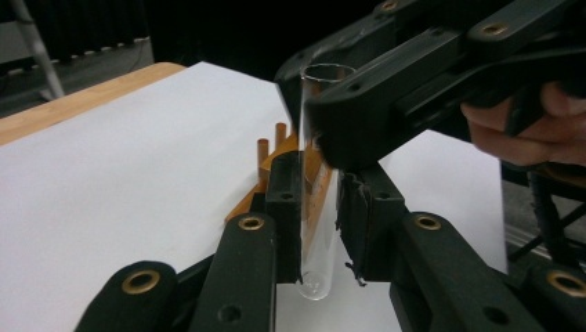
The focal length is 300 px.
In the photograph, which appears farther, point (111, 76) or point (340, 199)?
point (111, 76)

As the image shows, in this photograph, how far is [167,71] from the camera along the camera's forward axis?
1.797 ft

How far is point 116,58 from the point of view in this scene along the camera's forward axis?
2037 millimetres

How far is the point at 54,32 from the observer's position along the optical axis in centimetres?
177.4

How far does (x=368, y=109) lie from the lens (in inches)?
2.60

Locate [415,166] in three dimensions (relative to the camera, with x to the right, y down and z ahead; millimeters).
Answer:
(150, 1, 362)

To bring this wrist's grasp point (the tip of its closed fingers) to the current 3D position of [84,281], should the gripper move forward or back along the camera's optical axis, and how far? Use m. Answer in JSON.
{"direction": "forward", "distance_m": 0.101}

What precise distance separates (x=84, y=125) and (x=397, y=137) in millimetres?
399

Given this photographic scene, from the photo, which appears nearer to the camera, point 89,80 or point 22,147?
point 22,147

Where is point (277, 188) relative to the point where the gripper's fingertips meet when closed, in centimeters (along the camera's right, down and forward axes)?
(-1.5, 0.0, -3.0)

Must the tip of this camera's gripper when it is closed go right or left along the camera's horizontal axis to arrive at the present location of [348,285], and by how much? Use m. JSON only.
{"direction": "right", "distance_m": 0.033}

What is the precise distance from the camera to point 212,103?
1.430 feet

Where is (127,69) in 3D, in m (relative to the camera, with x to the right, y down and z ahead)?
(-1.050, -0.614, 1.903)

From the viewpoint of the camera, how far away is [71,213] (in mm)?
259

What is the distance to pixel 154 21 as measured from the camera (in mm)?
1310

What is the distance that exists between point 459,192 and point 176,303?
1.126 ft

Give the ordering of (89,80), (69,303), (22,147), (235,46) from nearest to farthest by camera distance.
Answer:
1. (69,303)
2. (22,147)
3. (235,46)
4. (89,80)

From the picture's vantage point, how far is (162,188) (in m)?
0.293

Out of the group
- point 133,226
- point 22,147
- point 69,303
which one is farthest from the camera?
point 22,147

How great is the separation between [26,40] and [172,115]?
1.449 metres

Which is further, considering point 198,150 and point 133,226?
point 198,150

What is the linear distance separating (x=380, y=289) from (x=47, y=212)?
287mm

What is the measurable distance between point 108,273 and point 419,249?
23.5 centimetres

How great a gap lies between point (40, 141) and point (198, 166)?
0.594 feet

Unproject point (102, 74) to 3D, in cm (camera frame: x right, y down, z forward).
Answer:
(-116.4, -56.6, 183.1)

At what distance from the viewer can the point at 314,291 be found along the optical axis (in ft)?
0.353

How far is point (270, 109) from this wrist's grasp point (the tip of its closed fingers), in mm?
336
